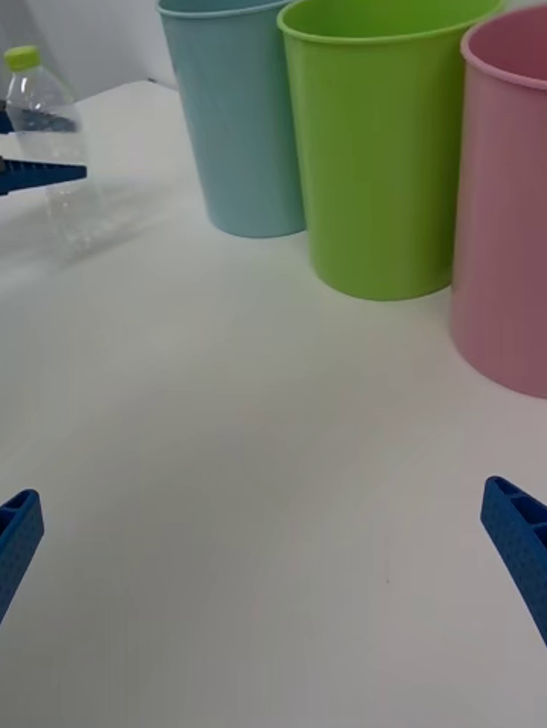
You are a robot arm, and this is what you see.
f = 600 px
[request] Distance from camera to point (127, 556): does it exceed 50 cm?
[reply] No
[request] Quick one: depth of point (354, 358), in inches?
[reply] Roughly 18.7 in
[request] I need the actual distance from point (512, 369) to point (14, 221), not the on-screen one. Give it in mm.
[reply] Roughly 576 mm
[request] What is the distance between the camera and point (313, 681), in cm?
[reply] Roughly 31.1 cm
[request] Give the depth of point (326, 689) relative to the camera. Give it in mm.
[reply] Roughly 308 mm
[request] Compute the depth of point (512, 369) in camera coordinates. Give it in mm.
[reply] Roughly 416 mm
